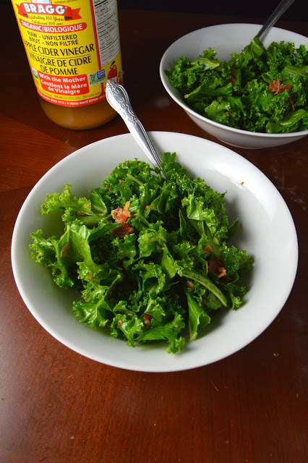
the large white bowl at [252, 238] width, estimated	19.2 cm
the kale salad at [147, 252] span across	14.1 cm
